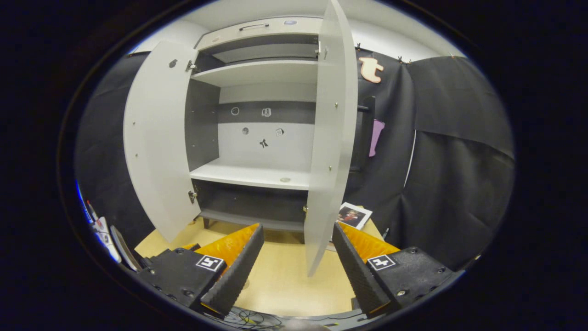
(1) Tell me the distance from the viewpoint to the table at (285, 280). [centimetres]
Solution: The table at (285, 280) sits about 40.4cm away.
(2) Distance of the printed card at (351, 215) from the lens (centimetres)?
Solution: About 64.1cm from the camera.
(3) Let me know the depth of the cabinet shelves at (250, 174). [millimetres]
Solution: It's about 535mm away.
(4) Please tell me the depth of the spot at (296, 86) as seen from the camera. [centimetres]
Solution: Its depth is about 53.9cm.
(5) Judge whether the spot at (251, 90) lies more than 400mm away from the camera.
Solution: yes
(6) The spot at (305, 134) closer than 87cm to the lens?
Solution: yes
